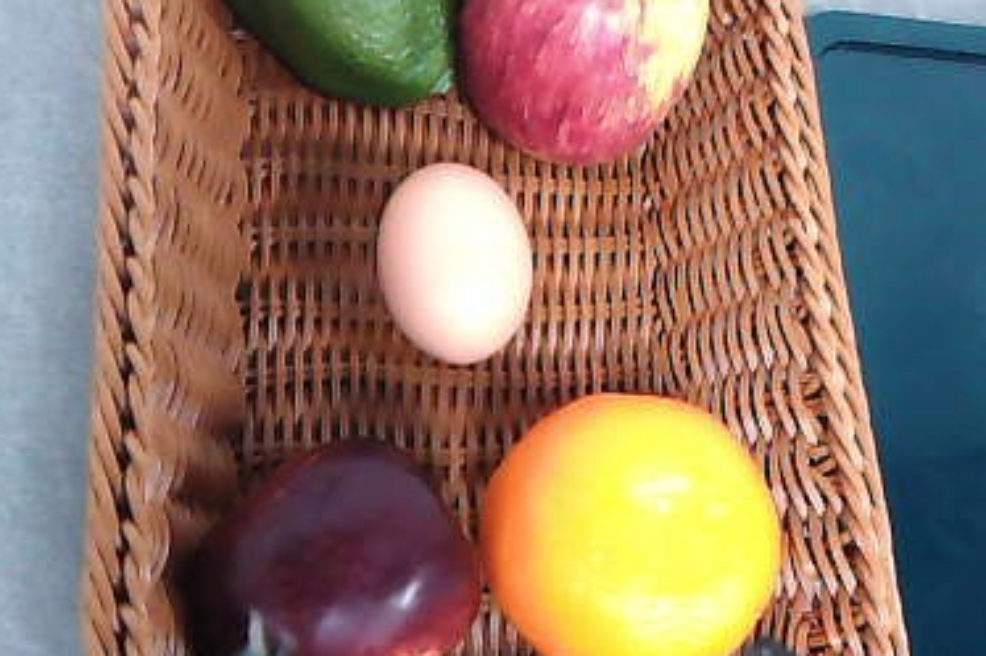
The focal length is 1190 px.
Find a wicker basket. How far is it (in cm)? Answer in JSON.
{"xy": [254, 351], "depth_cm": 34.2}
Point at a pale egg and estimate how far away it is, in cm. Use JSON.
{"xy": [452, 233], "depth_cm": 32.5}
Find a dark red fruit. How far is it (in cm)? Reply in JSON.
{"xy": [351, 562], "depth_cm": 27.0}
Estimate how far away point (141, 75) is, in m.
0.300
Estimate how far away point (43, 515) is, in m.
0.324
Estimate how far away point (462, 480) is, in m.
0.348
